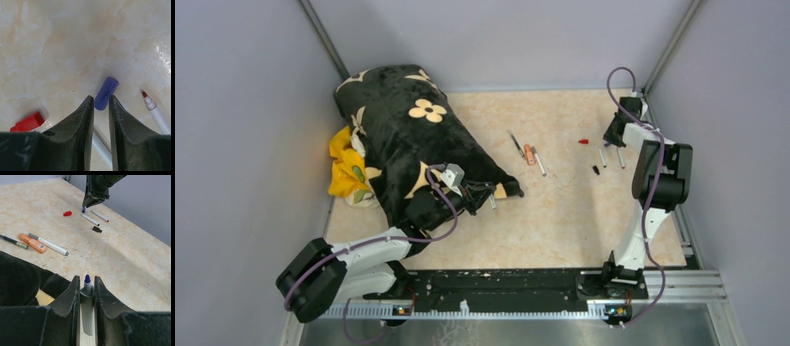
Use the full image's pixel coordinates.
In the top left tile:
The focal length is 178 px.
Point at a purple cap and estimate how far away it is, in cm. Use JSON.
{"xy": [106, 92], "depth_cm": 16.1}
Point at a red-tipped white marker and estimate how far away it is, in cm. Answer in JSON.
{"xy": [157, 114], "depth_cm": 16.0}
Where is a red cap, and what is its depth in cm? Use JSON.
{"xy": [27, 122], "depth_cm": 17.3}
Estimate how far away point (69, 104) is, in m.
0.17
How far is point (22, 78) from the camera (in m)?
0.18
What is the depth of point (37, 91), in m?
0.18
